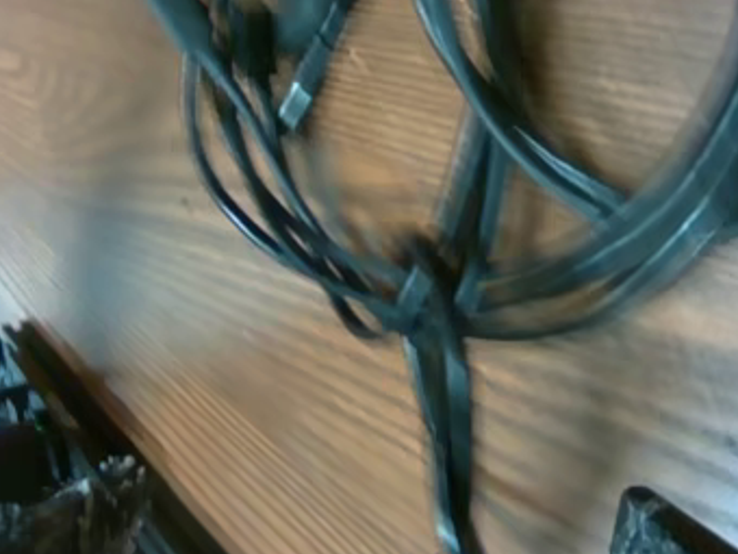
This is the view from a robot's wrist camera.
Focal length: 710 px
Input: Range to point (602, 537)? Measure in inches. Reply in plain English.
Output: The z-distance from the camera to point (602, 537) is 6.5 in.
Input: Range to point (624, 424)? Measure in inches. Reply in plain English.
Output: The z-distance from the camera to point (624, 424) is 6.1 in.
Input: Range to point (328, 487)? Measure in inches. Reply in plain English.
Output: The z-distance from the camera to point (328, 487) is 9.9 in.
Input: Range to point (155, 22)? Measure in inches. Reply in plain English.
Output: The z-distance from the camera to point (155, 22) is 11.5 in.
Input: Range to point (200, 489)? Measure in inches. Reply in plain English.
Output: The z-distance from the camera to point (200, 489) is 13.5 in.
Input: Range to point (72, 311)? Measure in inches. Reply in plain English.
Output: The z-distance from the camera to point (72, 311) is 17.8 in.
